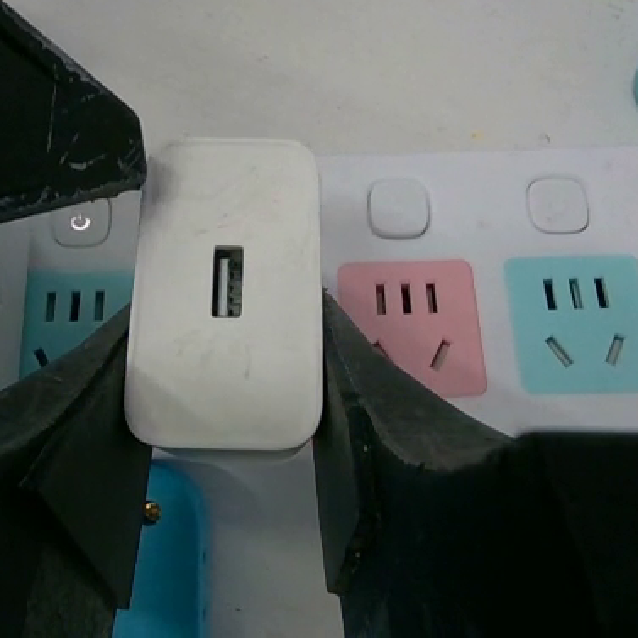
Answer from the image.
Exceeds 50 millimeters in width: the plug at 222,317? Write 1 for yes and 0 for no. 0
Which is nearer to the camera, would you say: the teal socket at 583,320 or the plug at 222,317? plug
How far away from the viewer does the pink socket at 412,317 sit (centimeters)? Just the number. 17.0
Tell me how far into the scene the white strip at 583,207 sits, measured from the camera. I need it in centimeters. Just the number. 17.7
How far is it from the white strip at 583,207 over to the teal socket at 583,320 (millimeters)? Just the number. 32
